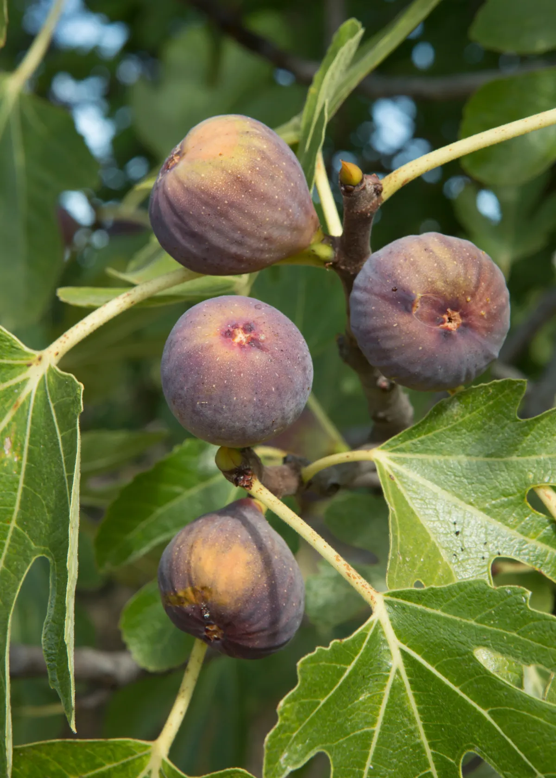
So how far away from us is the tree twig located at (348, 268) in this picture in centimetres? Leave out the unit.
38.4
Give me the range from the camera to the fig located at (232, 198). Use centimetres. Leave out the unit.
35.4
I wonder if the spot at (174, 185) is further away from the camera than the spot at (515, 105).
Nope.
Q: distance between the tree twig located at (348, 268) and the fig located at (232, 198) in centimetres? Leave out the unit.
4.9
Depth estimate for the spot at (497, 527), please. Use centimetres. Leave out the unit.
37.6
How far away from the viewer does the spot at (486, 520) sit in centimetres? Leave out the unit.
37.7
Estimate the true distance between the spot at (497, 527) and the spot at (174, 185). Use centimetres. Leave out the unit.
14.4
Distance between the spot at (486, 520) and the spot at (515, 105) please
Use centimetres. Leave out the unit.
21.4
